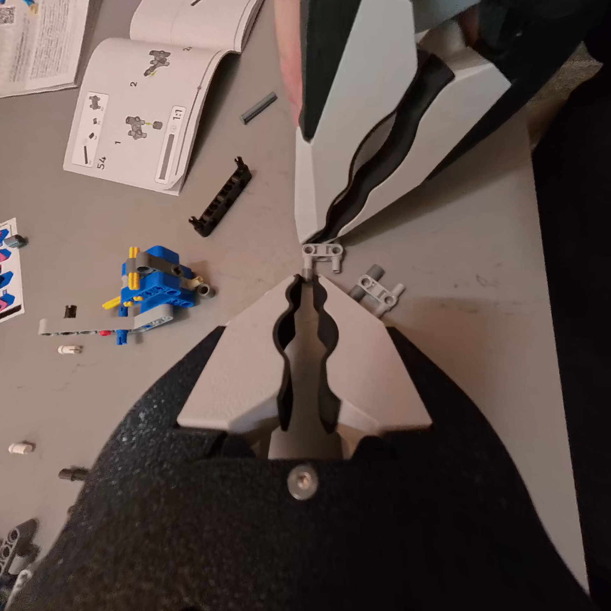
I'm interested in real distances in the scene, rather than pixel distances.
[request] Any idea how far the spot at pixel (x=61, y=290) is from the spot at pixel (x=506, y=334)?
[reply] 10.9 in
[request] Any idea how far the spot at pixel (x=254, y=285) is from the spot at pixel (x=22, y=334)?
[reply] 6.3 in
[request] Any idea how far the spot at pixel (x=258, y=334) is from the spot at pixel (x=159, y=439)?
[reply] 1.7 in
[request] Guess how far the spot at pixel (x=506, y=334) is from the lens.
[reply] 5.3 in
